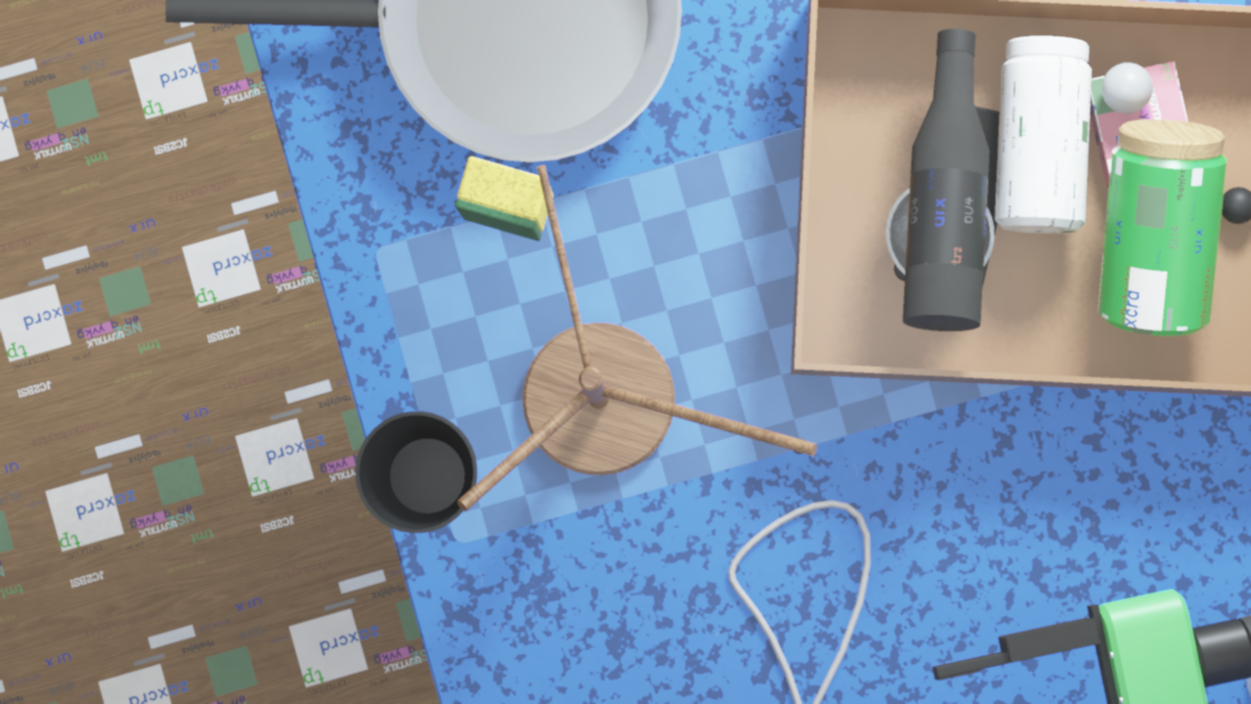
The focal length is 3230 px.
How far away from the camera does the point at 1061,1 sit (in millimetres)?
2516

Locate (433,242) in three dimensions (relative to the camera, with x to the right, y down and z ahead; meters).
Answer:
(-0.154, -0.087, 2.585)

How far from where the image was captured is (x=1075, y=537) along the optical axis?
256.4 centimetres

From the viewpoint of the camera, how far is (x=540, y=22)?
8.502 feet

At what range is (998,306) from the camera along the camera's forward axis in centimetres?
257.3

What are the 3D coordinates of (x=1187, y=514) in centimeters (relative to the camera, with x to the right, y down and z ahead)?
(44.7, 12.9, 256.4)

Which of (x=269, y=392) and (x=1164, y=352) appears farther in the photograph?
(x=269, y=392)

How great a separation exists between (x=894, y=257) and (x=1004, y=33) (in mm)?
205

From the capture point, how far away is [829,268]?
8.454 feet

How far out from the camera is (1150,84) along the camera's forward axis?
2.524 meters

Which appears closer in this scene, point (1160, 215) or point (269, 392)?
point (1160, 215)

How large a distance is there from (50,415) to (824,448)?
3.873 feet

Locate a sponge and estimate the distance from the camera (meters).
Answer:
[501, 198], 2.263 meters

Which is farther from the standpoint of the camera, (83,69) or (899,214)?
(83,69)

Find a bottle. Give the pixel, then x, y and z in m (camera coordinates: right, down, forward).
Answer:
(948, 198), at (0.247, -0.117, 2.465)

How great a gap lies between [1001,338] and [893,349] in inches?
3.39

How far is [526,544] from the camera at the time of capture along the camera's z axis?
2569mm

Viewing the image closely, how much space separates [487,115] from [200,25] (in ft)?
3.207

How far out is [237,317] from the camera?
3466 millimetres
